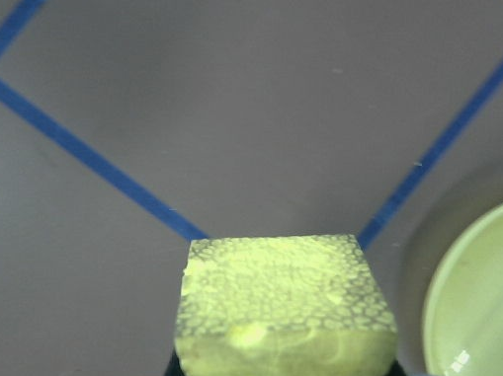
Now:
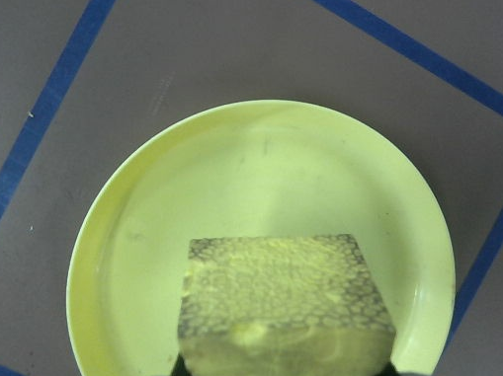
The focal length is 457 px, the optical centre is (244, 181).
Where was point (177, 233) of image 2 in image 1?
[495, 267]
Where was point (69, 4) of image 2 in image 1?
[462, 90]
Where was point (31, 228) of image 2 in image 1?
[397, 245]
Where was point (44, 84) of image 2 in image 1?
[432, 144]
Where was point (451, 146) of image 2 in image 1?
out of view
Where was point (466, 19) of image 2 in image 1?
out of view
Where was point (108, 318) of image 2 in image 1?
[439, 320]
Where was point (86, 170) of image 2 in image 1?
[443, 210]
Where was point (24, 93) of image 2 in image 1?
[416, 148]
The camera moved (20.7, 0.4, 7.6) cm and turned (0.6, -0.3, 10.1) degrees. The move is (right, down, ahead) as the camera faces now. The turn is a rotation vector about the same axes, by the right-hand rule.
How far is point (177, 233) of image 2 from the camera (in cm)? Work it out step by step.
In image 1: (495, 267)
Lens distortion: small
Corrected for the turn = (495, 267) rotated by (-0.6, 0.3, -10.1) degrees = (510, 226)
Parallax in x = 510 − 177 = 333 px
Pixels from centre = 510 − 244 = 266 px
Depth = (focal length × move right − pixels from centre × move ahead) ÷ parallax = (457 × 20.7 − 266 × 7.6) ÷ 333 = (9459.9 − 2021.6) ÷ 333 = 7438.3 ÷ 333 = 22.3 cm
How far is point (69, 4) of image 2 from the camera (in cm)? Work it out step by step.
In image 1: (462, 90)
Lens distortion: small
Corrected for the turn = (462, 90) rotated by (-0.6, 0.3, -10.1) degrees = (445, 58)
Parallax in x = 445 − 69 = 376 px
Pixels from centre = 445 − 244 = 201 px
Depth = (focal length × move right − pixels from centre × move ahead) ÷ parallax = (457 × 20.7 − 201 × 7.6) ÷ 376 = (9459.9 − 1527.6) ÷ 376 = 7932.3 ÷ 376 = 21.1 cm
